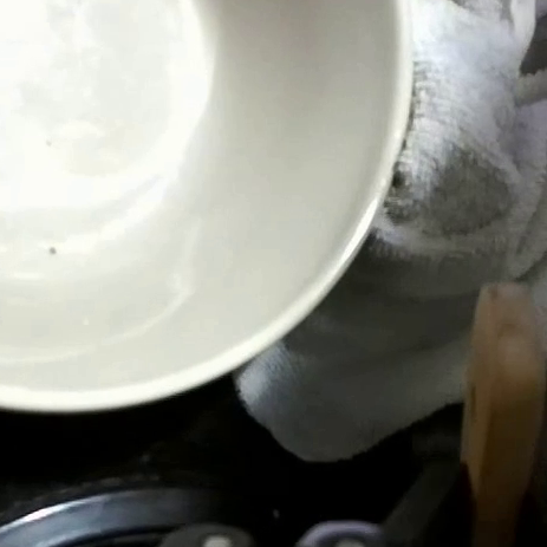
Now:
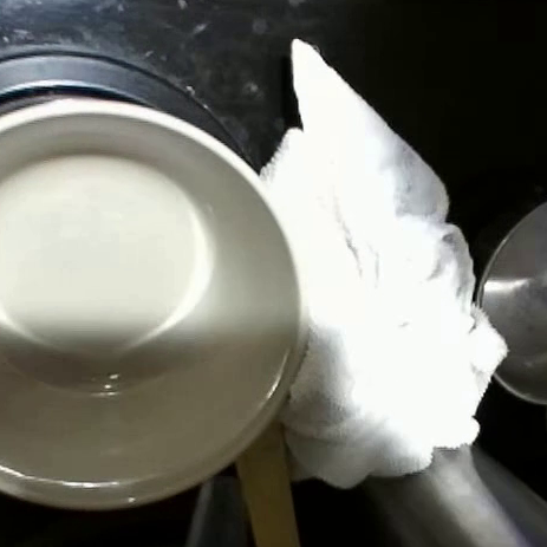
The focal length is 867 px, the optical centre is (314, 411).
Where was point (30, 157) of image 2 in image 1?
out of view
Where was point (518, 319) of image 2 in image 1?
out of view
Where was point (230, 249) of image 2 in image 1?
[247, 20]
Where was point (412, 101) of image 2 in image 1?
out of view
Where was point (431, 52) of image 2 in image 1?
out of view
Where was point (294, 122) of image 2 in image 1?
out of view
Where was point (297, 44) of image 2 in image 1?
out of view
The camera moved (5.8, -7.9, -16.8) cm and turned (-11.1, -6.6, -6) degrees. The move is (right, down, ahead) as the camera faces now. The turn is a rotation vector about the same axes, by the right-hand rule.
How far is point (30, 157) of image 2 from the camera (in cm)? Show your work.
Match in image 1: out of view, so can't triangulate
Depth ≈ 34.5 cm
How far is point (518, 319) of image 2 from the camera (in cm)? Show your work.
Match in image 1: out of view, so can't triangulate
Depth ≈ 47.6 cm
